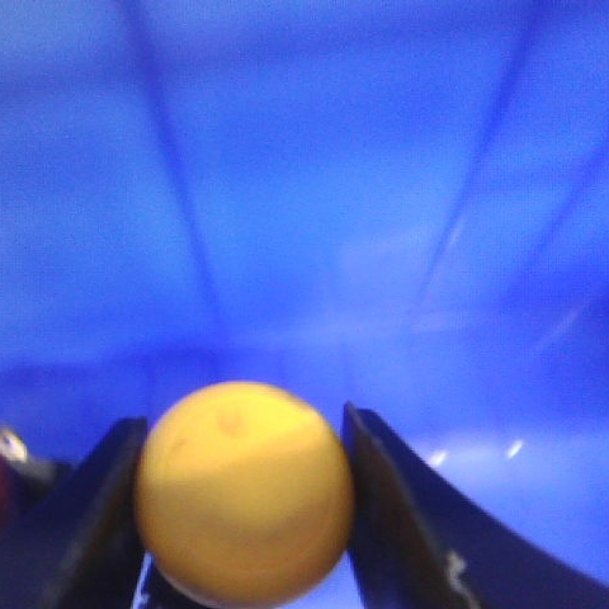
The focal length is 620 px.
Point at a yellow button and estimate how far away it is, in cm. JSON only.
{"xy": [244, 482], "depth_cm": 9.5}
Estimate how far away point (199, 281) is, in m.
0.177
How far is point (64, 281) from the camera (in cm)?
16.9
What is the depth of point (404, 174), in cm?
14.5
